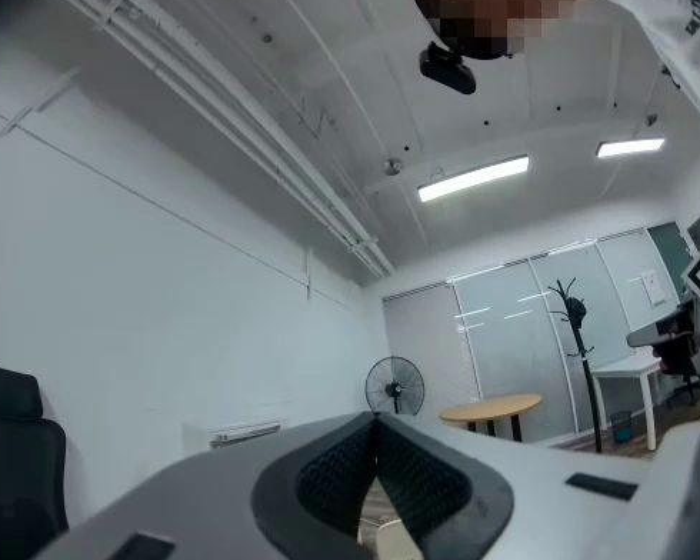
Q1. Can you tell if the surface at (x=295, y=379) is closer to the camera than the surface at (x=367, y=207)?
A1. yep

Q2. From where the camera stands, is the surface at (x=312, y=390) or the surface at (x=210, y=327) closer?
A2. the surface at (x=210, y=327)

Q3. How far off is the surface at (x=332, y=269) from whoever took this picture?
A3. 8.9 feet

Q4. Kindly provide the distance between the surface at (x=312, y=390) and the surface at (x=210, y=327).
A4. 3.2 feet

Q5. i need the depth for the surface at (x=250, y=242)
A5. 5.5 feet

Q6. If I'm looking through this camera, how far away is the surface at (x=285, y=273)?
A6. 6.3 feet

